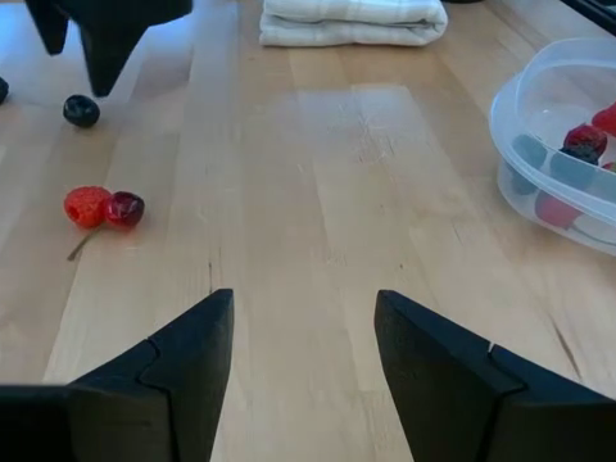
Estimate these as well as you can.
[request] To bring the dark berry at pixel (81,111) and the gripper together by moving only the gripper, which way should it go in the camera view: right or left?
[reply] left
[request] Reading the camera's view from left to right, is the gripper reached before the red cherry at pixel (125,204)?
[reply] no
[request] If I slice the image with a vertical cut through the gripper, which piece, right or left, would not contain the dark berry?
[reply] right
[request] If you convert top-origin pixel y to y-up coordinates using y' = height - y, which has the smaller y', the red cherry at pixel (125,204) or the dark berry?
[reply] the red cherry
